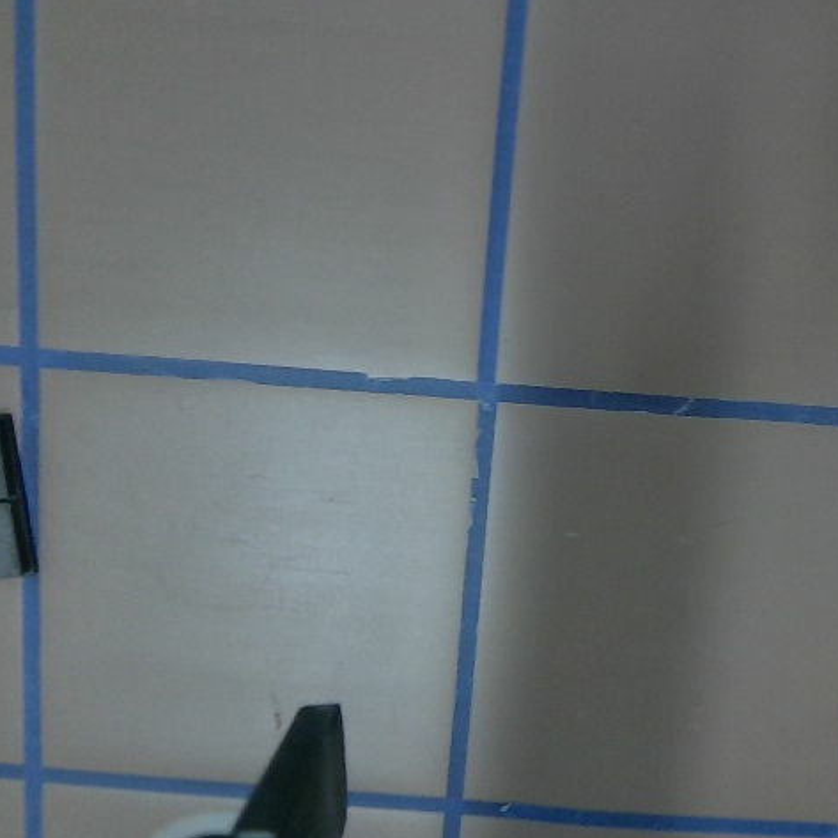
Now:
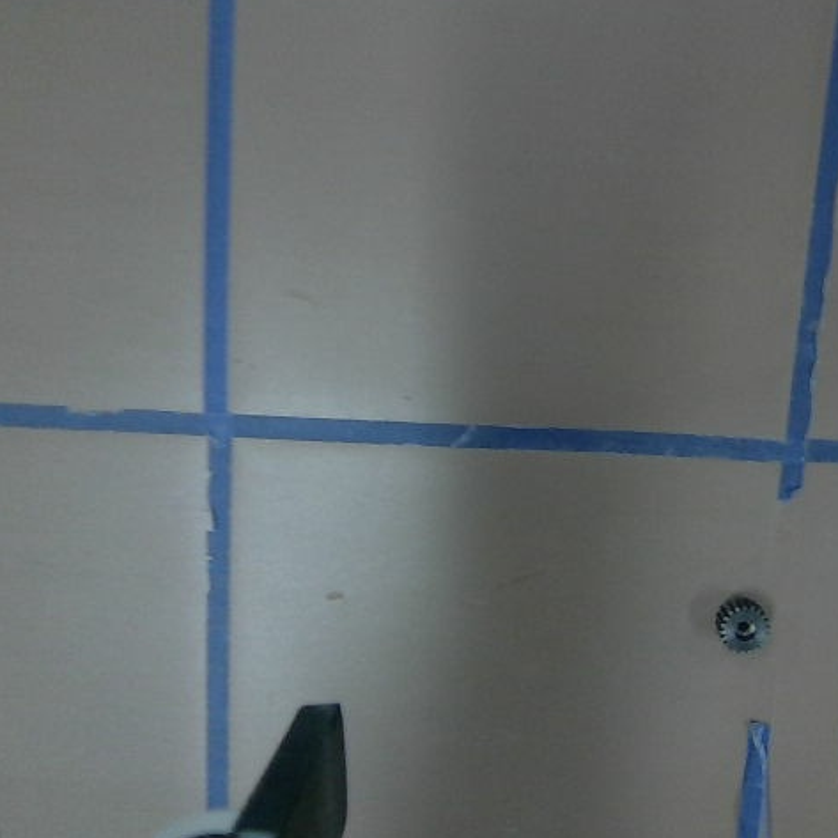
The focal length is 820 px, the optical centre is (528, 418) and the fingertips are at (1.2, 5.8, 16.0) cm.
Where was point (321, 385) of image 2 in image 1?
[573, 362]
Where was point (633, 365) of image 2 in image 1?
[823, 354]
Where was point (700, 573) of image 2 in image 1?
out of view
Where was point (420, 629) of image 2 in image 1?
[639, 563]
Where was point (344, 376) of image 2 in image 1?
[592, 356]
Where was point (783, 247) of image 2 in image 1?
out of view
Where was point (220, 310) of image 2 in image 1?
[497, 301]
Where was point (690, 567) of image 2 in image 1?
out of view
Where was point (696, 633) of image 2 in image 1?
out of view
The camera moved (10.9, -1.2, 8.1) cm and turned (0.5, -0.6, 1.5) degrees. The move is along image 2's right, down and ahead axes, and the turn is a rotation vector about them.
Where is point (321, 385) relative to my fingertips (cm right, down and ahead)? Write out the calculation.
In image 1: (573, 362)
Lens distortion: small
Without the rotation = (573, 362) rotated by (-0.5, 0.6, -1.5) degrees = (580, 368)
Disparity in x = 580 − 321 = 259 px
Pixels from centre = 580 − 528 = 52 px
Depth = (focal length × move right − pixels from centre × move ahead) / disparity = (820 × 10.9 − 52 × 8.1) / 259 = (8938 − 421.2) / 259 = 8516.8 / 259 = 32.9 cm
Right of the camera = (x − centre x) × depth / focal length = (321 − 528) × 32.9 / 820 = -8.3 cm
Down from the camera = (y − centre y) × depth / focal length = (385 − 418) × 32.9 / 820 = -1.3 cm
From the fingertips = (right, down, depth) − fingertips = (-8.3, -1.3, 32.9) − (1.2, 5.8, 16.0) = (-9.5, -7.1, 16.9) cm
Would the fingertips close on that exact spot? no
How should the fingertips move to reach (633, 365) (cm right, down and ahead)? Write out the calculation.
In image 1: (823, 354)
Lens distortion: small
Without the rotation = (823, 354) rotated by (-0.5, 0.6, -1.5) degrees = (831, 353)
Disparity in x = 831 − 633 = 198 px
Pixels from centre = 831 − 528 = 303 px
Depth = (focal length × move right − pixels from centre × move ahead) / disparity = (820 × 10.9 − 303 × 8.1) / 198 = (8938 − 2454.3) / 198 = 6483.7 / 198 = 32.7 cm
Right of the camera = (x − centre x) × depth / focal length = (633 − 528) × 32.7 / 820 = 4.2 cm
Down from the camera = (y − centre y) × depth / focal length = (365 − 418) × 32.7 / 820 = -2.1 cm
From the fingertips = (right, down, depth) − fingertips = (4.2, -2.1, 32.7) − (1.2, 5.8, 16.0) = (3.0, -7.9, 16.7) cm
Would the fingertips close on that exact spot? no
